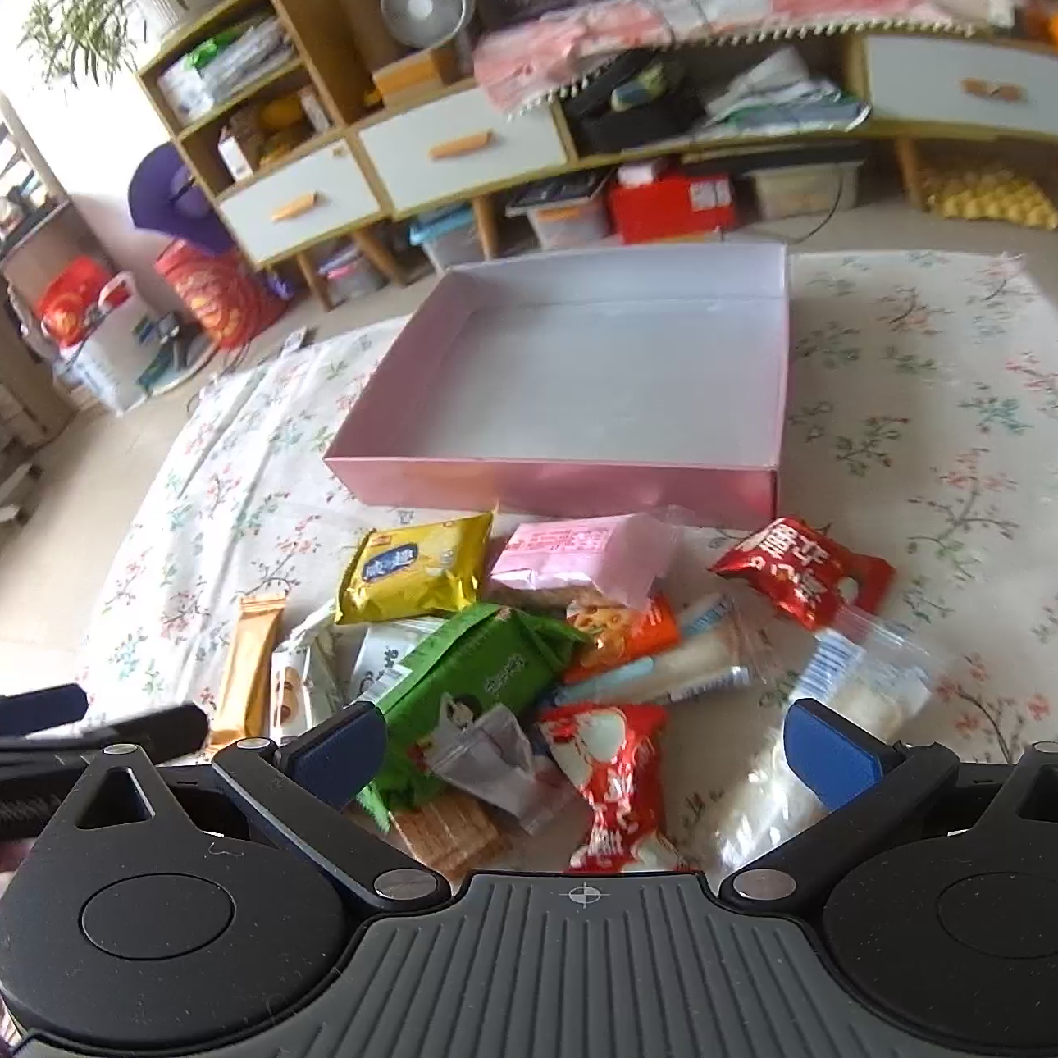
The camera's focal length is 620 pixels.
If the camera panned right, would the red round snack at x=792, y=563's distance from the centre of the view grow?
a. yes
b. no
Answer: b
Passing an item from the spot of the red round snack at x=792, y=563 to the spot of the small orange cracker pack at x=624, y=634, which image direction does it move: right or left?
a. right
b. left
Answer: b
